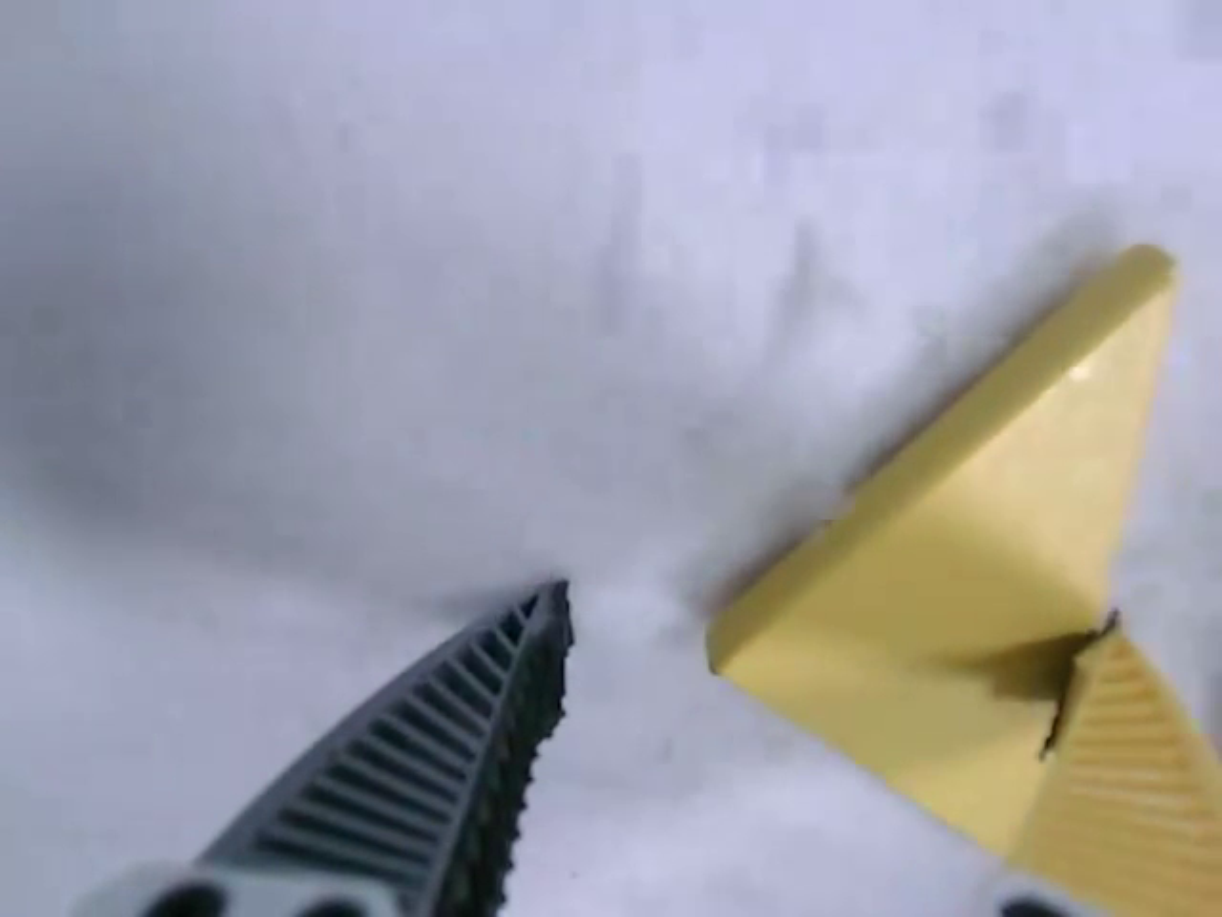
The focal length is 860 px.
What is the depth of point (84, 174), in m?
0.093
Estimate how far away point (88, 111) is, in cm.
8.9
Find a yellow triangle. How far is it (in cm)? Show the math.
Position in the image: (955, 554)
Endpoints: (849, 754), (1172, 262)
Apparent size = √((1172 - 849)² + (754 - 262)²) = 589 px
Real size ≈ 7.2 cm
Distance from the camera = focal length · real size / apparent size = 860 · 7.2 / 589 = 10.5 cm
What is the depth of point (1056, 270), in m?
0.094
